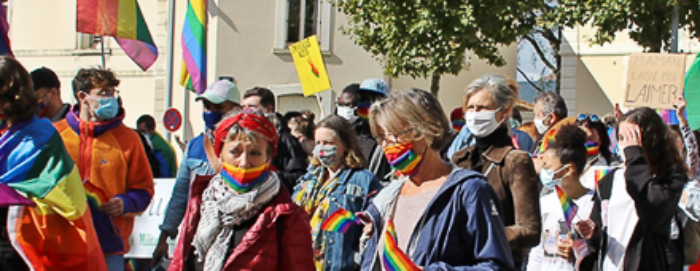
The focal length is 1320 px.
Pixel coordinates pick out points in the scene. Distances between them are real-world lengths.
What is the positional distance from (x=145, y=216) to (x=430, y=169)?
422 cm

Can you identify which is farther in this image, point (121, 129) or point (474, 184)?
point (121, 129)

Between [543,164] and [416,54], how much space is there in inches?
705

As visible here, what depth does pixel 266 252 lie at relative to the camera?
4.58 meters

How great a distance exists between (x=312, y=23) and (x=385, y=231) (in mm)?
27219

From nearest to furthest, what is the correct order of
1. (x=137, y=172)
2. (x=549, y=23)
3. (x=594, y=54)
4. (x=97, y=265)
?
(x=97, y=265), (x=137, y=172), (x=549, y=23), (x=594, y=54)

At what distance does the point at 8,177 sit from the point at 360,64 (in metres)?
26.5

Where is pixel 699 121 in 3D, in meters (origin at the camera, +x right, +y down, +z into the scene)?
(2.67, -0.10, 9.96)

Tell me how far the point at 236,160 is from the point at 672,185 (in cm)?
231

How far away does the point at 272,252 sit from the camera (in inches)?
181

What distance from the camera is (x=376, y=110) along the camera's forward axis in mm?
4716

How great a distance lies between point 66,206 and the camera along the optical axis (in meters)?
5.35

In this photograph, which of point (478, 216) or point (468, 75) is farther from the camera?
point (468, 75)

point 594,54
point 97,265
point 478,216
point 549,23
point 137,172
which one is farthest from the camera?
point 594,54

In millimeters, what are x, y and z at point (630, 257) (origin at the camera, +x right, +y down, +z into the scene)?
(1256, 546, 5851)

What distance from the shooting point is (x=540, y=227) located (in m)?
5.55

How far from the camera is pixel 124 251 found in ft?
21.5

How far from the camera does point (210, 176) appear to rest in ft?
17.4

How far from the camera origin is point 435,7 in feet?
78.4

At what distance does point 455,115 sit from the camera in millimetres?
11579

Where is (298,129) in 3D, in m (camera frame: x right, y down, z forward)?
(-0.35, -0.04, 9.16)

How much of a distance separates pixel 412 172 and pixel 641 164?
66.4 inches

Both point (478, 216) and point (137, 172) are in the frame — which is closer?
point (478, 216)
